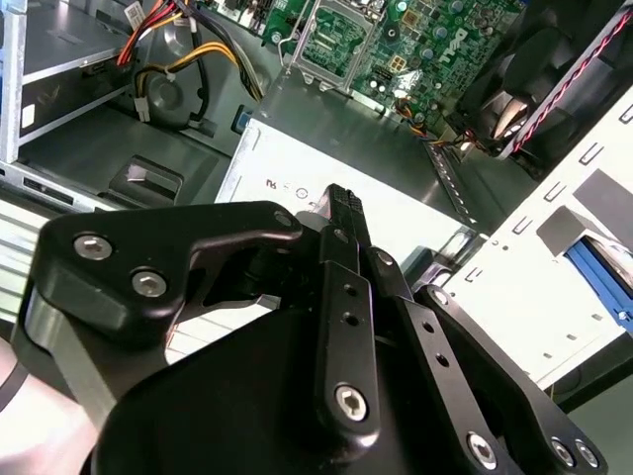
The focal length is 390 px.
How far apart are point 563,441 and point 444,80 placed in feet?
0.940

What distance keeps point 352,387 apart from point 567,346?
0.541 meters

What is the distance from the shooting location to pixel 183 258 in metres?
0.082

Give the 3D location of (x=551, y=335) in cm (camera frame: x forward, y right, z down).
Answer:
(48.3, 29.5, 12.5)

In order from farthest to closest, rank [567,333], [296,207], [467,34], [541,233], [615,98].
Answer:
[567,333] > [541,233] > [467,34] > [296,207] > [615,98]

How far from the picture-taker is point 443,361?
8.5 cm

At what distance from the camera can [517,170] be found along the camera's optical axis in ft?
0.745

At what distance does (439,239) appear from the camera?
0.225 m

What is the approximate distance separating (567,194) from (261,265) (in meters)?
0.160

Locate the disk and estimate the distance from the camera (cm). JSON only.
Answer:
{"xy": [602, 272], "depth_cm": 32.1}

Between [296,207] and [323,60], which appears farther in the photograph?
[323,60]

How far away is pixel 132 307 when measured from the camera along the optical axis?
0.217 ft

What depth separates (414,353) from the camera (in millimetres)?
83

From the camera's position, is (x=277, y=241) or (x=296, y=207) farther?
(x=296, y=207)

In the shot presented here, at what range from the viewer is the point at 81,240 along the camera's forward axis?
7.3 cm

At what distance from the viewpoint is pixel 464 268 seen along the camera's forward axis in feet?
0.714

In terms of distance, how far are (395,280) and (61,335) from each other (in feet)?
0.277

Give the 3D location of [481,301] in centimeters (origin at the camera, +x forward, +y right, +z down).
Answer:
(45.8, 19.5, 7.7)
